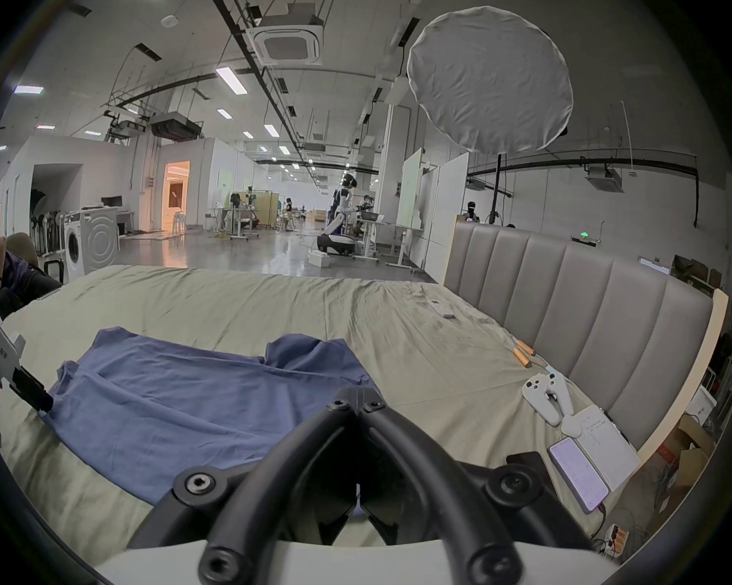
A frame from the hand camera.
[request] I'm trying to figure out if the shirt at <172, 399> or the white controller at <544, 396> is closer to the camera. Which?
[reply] shirt
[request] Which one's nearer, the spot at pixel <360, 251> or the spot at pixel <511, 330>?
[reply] spot at pixel <511, 330>
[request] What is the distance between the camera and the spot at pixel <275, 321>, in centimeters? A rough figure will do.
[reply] 58
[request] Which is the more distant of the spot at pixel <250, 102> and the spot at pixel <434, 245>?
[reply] spot at pixel <250, 102>
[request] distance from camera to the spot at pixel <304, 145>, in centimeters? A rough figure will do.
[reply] 657
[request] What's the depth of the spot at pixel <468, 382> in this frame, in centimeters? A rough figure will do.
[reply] 44
